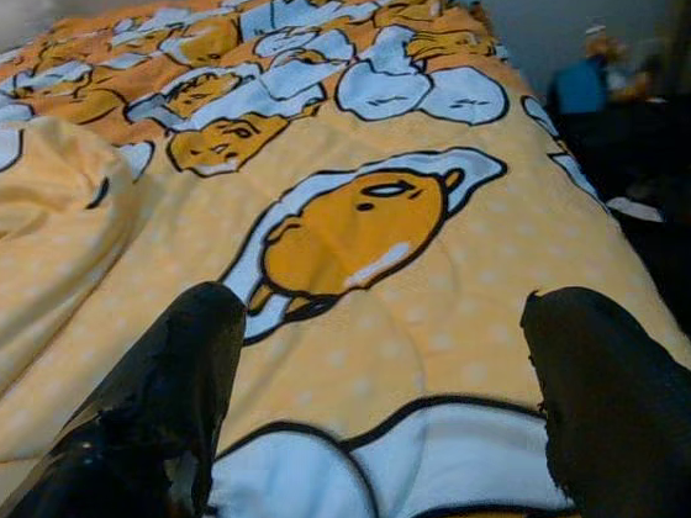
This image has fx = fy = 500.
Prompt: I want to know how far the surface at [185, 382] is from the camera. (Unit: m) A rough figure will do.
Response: About 0.07 meters

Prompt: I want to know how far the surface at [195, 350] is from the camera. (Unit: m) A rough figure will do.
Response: About 0.08 meters

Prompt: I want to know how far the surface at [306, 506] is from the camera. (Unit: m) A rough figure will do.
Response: About 0.23 meters

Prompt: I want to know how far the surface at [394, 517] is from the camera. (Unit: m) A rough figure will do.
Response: About 0.22 meters

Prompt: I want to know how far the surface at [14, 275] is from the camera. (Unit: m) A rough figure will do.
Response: About 0.36 meters

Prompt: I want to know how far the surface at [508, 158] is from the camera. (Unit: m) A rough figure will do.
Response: About 0.38 meters

